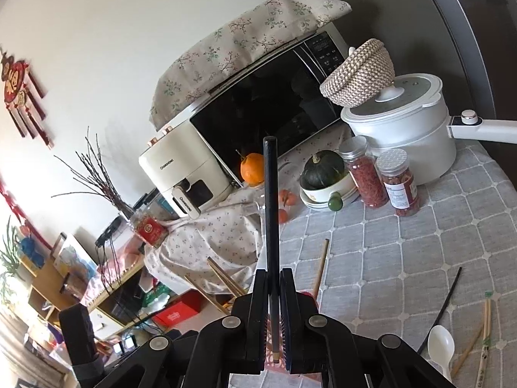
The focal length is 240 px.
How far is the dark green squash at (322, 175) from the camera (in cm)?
54.9
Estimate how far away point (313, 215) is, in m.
0.57
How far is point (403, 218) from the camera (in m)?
0.40
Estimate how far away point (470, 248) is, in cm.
26.7
